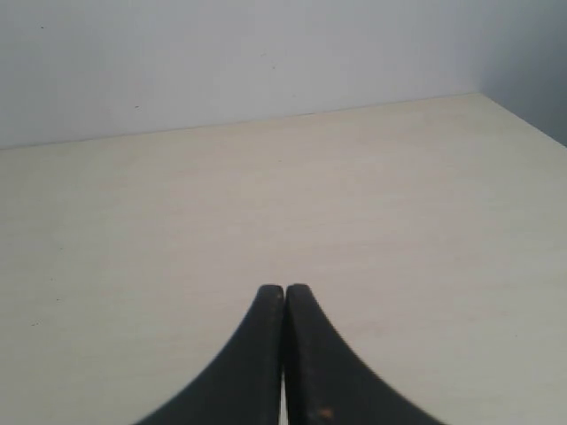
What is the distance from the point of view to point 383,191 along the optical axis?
0.490 meters

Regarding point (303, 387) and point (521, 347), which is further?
point (521, 347)

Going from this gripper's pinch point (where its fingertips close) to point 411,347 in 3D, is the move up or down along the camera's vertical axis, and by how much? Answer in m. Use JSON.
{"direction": "down", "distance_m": 0.078}

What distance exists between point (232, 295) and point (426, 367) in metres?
0.161

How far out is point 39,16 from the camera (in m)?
0.563

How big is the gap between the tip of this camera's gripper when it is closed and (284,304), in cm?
1.8

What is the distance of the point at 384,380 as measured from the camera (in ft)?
0.977

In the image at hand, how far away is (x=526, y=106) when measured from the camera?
73.6cm

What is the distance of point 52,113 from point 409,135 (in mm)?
511

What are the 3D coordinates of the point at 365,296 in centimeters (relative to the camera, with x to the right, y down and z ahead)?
(6.9, 8.3, 36.0)

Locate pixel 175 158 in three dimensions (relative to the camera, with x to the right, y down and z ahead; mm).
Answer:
(-144, -51, 594)

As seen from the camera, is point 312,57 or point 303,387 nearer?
point 303,387

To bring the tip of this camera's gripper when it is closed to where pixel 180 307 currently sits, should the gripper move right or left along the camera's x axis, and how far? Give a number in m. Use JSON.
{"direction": "left", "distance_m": 0.084}

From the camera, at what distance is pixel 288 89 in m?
0.660

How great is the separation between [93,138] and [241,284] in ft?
1.365

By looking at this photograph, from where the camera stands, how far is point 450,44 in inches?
25.55

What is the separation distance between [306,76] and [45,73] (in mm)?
363

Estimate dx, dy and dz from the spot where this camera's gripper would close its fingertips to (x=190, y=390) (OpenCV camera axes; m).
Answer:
(-0.014, -0.001, -0.050)

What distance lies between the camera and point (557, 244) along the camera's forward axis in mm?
399

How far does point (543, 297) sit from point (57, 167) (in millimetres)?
575

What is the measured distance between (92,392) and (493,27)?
2.200ft

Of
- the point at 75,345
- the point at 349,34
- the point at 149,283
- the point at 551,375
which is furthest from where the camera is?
the point at 349,34

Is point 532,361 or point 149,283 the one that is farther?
point 149,283

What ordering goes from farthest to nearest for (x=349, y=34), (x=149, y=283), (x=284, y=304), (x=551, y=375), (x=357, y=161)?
(x=349, y=34)
(x=357, y=161)
(x=149, y=283)
(x=551, y=375)
(x=284, y=304)

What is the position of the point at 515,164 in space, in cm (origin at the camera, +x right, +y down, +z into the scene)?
(27.5, -3.7, 52.1)

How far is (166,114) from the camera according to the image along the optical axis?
66.0 cm

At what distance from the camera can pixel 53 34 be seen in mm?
577
